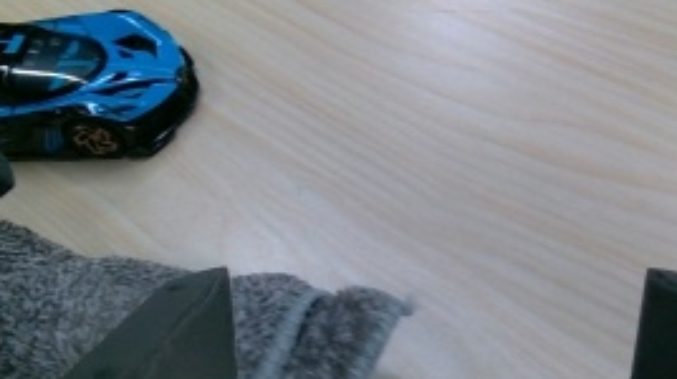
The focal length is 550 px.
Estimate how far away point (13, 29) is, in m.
0.23
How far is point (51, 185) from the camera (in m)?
0.22
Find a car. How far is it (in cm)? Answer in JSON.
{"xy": [71, 87], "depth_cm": 21.5}
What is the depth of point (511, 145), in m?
0.22
